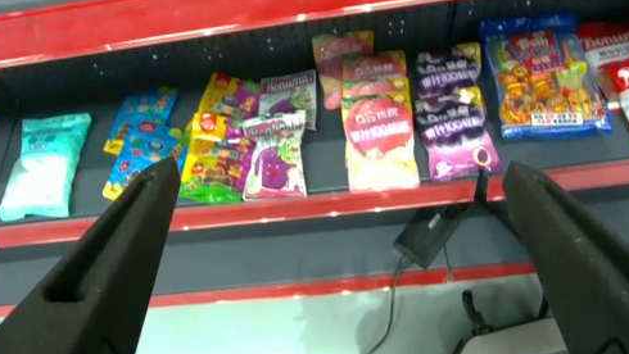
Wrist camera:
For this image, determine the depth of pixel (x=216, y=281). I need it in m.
Depth: 1.025 m.
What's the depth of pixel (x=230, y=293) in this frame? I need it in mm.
1029 mm.
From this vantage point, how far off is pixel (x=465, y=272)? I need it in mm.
Roughly 999 mm.
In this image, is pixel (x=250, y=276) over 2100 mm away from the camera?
no
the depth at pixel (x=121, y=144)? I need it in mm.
That's 751 mm.
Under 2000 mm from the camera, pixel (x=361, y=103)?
yes
